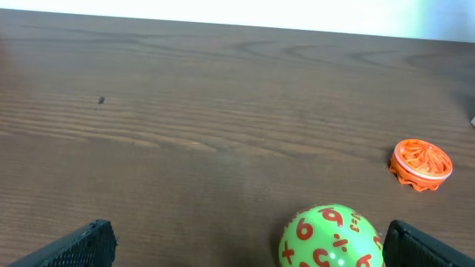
**Question:** After a 180-degree roll of the camera about its lens axis, is the orange toy pictured to the right or left of the green ball?
**Answer:** left

**Question:** If the green ball stays put and the orange toy is nudged sideways toward it, is the orange toy nudged left or right?
**Answer:** left

**Question:** Moving the green ball and the orange toy only sideways so that one eclipses the other as seen from the camera, which gets eclipsed, the green ball or the orange toy?
**Answer:** the orange toy

